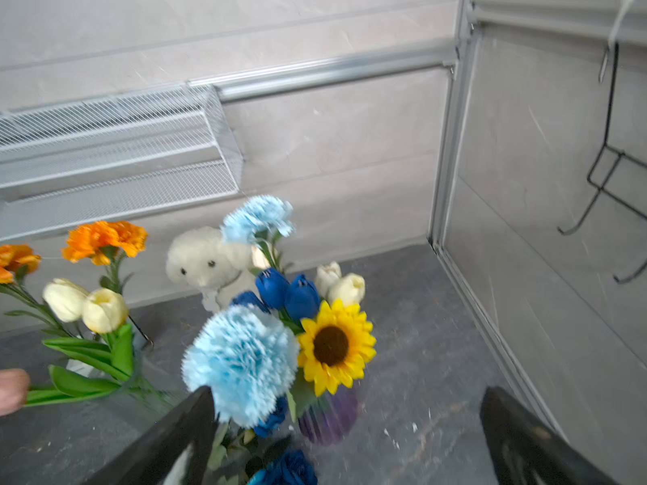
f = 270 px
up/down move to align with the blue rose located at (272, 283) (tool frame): Down: 6.6 cm
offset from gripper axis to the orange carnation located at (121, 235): Left: 27.6 cm, down: 4.7 cm
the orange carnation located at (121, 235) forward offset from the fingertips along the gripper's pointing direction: 22.5 cm
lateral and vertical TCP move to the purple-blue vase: Left: 4.2 cm, down: 30.0 cm
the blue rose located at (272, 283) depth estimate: 26.9 cm
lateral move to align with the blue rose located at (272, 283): Left: 8.3 cm
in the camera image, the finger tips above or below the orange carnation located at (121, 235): Below
